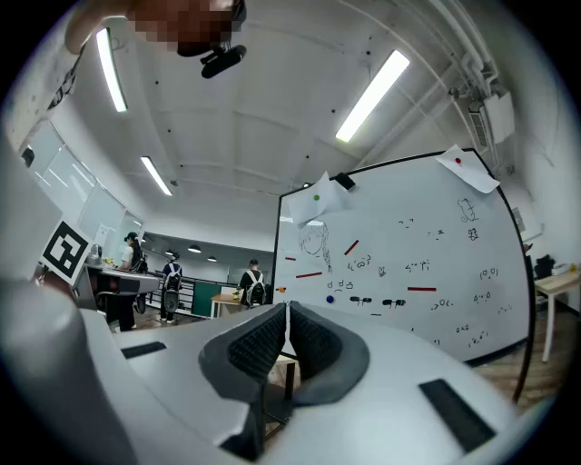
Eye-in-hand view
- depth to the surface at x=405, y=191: 48 cm
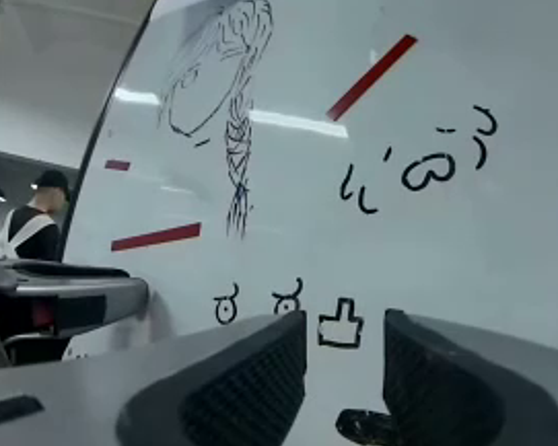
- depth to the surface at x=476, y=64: 14 cm
